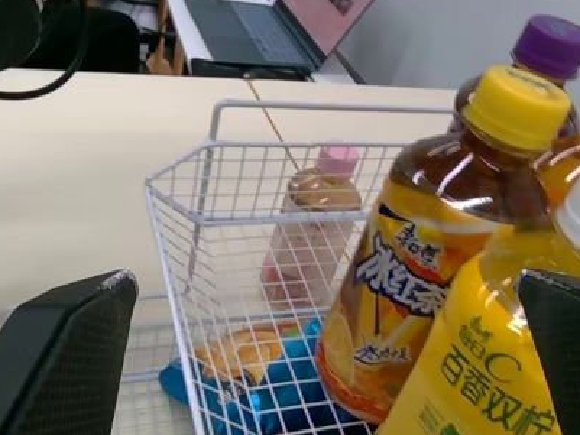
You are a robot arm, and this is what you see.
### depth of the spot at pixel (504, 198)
From the look of it, the spot at pixel (504, 198) is 19.1 cm from the camera.

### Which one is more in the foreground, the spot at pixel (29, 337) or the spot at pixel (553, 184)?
Of the spot at pixel (29, 337) and the spot at pixel (553, 184), the shallower in depth is the spot at pixel (29, 337).

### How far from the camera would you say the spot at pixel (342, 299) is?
The distance from the camera to the spot at pixel (342, 299) is 24.4 cm.

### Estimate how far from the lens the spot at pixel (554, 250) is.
The distance from the camera to the spot at pixel (554, 250) is 13.7 cm.

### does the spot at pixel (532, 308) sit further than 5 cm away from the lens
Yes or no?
Yes.

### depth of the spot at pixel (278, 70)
Measured from the camera, the spot at pixel (278, 70) is 115.2 cm away.

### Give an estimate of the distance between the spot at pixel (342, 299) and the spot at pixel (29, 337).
The segment joining the spot at pixel (342, 299) and the spot at pixel (29, 337) has a length of 18.4 cm.

